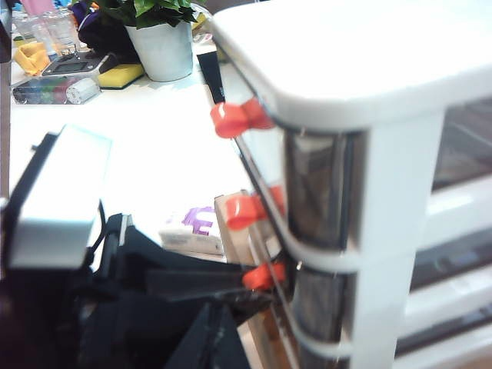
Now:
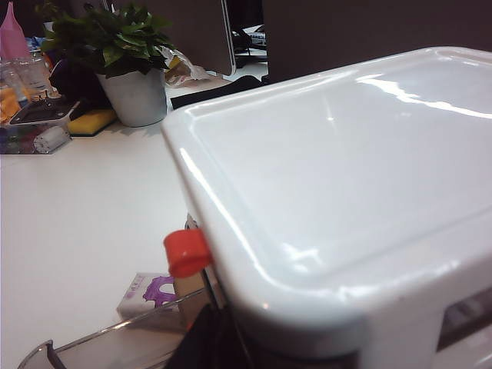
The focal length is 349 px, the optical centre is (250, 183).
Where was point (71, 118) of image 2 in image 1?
[101, 72]
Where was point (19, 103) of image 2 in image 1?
[49, 57]
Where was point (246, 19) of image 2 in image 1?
out of view
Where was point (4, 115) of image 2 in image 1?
[34, 69]
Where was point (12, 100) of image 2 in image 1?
[42, 54]
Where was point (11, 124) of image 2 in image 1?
[43, 75]
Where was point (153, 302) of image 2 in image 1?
[191, 227]
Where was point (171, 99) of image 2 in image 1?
[197, 56]
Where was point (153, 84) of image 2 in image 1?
[181, 38]
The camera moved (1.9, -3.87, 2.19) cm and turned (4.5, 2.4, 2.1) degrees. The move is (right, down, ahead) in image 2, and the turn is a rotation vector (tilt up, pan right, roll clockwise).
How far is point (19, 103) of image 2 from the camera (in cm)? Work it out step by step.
Same point in image 1: (49, 57)
Lens distortion: small
Corrected for the turn = (49, 57) rotated by (-4.5, -2.4, -2.1) degrees = (30, 92)
Parallax in x = 30 − 19 = 11 px
Pixels from centre = 30 − 250 = -220 px
Depth = (focal length × move right − pixels from centre × move ahead) ÷ parallax = (349 × 1.9 − (-220) × 2.19) ÷ 11 = (663.1 − (-481.8)) ÷ 11 = 1144.9 ÷ 11 = 104.1 cm
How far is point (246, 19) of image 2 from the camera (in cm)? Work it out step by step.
Same point in image 1: out of view, so can't triangulate
Depth by eye ≈ 130.8 cm
